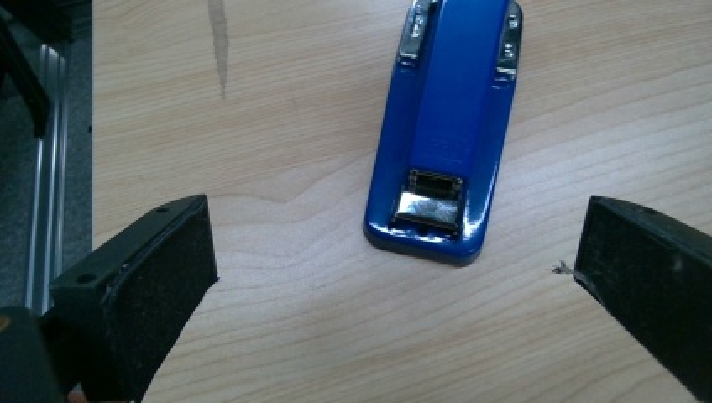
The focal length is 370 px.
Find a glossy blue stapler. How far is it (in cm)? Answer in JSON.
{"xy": [454, 79], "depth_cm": 13.5}
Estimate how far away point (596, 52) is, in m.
0.180
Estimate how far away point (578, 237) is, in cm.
15.1
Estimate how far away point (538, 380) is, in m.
0.135
